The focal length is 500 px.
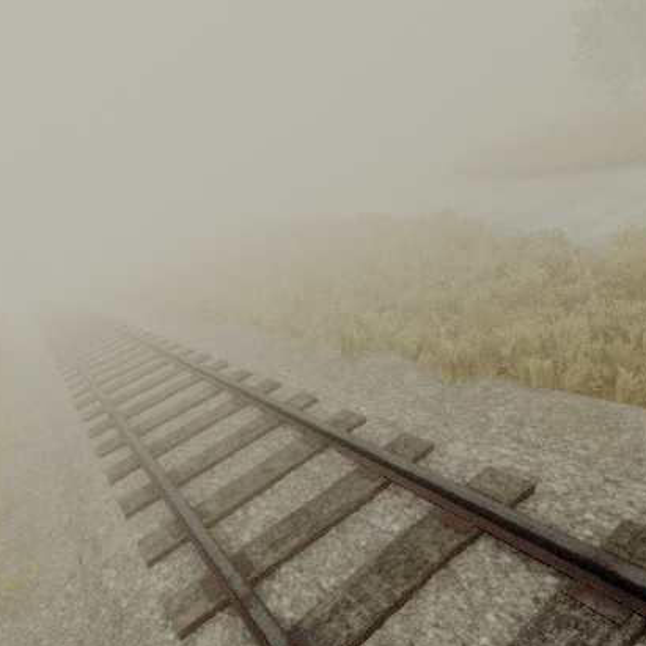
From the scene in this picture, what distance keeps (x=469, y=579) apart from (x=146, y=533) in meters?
3.06

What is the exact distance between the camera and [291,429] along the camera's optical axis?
5757 mm

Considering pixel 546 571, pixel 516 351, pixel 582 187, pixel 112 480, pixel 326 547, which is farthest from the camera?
pixel 582 187

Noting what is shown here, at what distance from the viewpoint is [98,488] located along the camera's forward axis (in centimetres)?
598

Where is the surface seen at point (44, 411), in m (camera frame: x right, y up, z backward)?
(-6.07, -1.91, -10.59)

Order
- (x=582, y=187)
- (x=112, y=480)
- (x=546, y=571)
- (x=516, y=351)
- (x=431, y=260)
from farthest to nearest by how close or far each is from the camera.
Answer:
(x=582, y=187) > (x=431, y=260) > (x=516, y=351) > (x=112, y=480) > (x=546, y=571)

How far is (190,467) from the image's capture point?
557 cm

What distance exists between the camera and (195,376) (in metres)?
8.57

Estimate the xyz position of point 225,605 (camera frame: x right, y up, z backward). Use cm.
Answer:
(-70, -200, -357)

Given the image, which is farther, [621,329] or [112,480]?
[621,329]

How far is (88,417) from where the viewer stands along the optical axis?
334 inches

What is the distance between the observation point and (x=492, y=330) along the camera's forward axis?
23.0 ft

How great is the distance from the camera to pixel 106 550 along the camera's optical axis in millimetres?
4745

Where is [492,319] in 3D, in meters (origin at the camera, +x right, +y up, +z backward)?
(2.41, 0.05, -7.41)

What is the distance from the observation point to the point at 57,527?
572cm

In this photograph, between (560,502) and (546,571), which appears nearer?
(546,571)

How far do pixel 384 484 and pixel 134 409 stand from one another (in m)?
5.23

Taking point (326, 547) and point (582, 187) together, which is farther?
point (582, 187)

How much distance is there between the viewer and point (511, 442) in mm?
4469

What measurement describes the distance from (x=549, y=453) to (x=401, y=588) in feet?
5.86

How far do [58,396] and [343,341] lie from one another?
6955 mm
